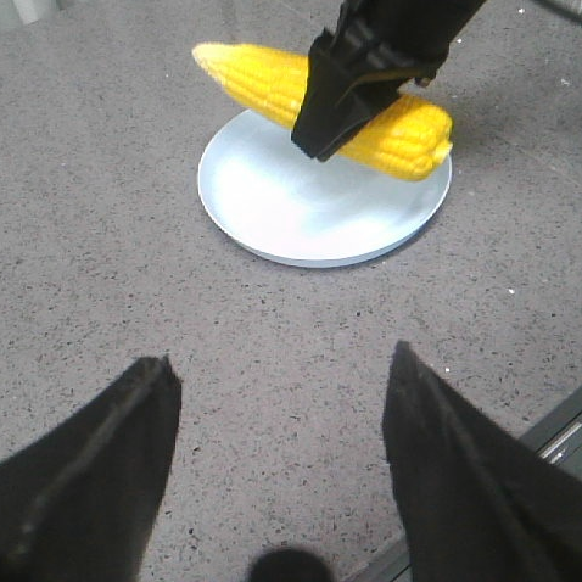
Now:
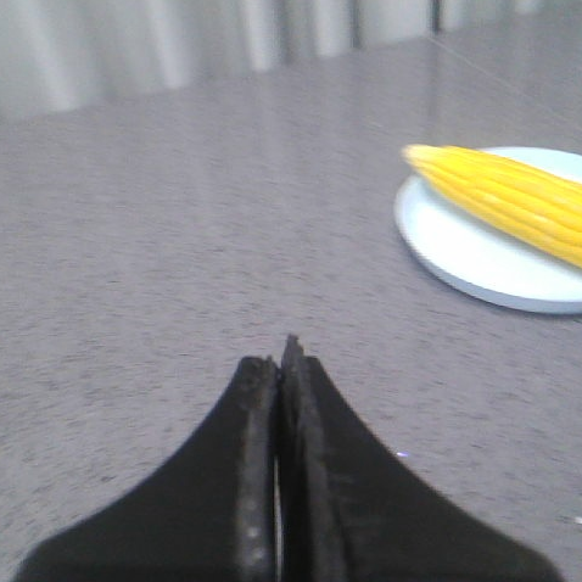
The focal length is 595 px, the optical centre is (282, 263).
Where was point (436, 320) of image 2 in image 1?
[247, 295]
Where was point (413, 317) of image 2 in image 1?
[226, 296]
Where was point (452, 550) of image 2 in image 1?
on the gripper
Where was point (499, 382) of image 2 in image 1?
[309, 347]
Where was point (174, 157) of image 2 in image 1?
out of view
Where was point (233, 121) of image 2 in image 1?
[9, 94]
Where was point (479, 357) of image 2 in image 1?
[289, 325]
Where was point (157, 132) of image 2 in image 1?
out of view
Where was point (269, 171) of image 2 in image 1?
[59, 152]
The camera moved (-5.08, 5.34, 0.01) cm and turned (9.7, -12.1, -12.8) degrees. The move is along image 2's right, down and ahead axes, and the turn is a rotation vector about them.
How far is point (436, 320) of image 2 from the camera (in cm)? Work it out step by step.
In image 1: (247, 295)
Lens distortion: small
Corrected for the turn = (247, 295) rotated by (-9.7, 12.1, 12.8) degrees = (355, 404)
Parallax in y = 404 - 320 = 84 px
Pixels from centre = 404 - 263 = 141 px
Depth = (focal length * move down - pixels from centre * move ahead) / parallax = (595 * 5.34 - 141 * 0.01) / 84 = (3177.3 - 1.41) / 84 = 3175.89 / 84 = 37.8 cm
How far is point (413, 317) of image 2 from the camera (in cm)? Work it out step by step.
In image 1: (226, 296)
Lens distortion: small
Corrected for the turn = (226, 296) rotated by (-9.7, 12.1, 12.8) degrees = (334, 399)
Parallax in y = 399 - 317 = 82 px
Pixels from centre = 399 - 263 = 136 px
Depth = (focal length * move down - pixels from centre * move ahead) / parallax = (595 * 5.34 - 136 * 0.01) / 82 = (3177.3 - 1.36) / 82 = 3175.94 / 82 = 38.7 cm
